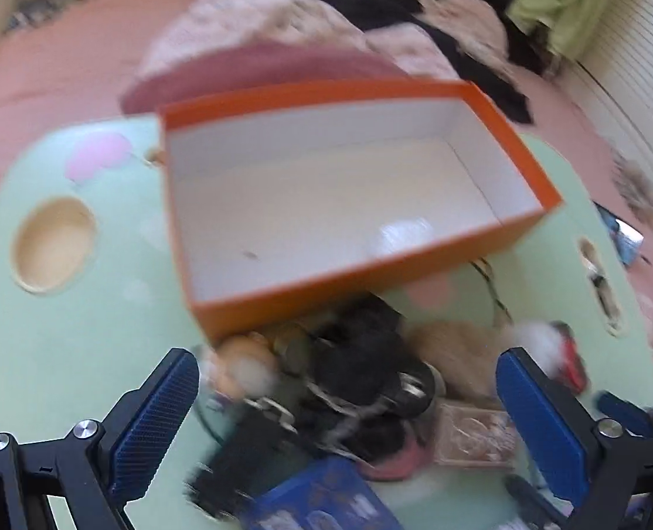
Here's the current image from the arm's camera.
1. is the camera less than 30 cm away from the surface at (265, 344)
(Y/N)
Y.
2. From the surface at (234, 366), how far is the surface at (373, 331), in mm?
68 mm.
